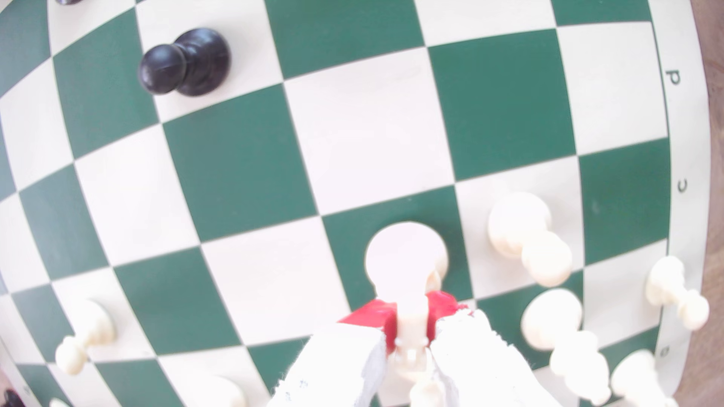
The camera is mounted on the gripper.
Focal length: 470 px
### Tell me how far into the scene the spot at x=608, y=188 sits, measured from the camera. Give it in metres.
0.128 m

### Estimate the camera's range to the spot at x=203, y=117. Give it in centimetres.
11.6 cm

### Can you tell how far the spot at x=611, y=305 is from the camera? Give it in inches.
5.6 in

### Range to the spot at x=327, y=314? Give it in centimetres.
13.8 cm

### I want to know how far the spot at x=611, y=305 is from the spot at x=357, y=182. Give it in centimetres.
9.8 cm

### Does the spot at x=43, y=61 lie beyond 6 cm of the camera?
Yes

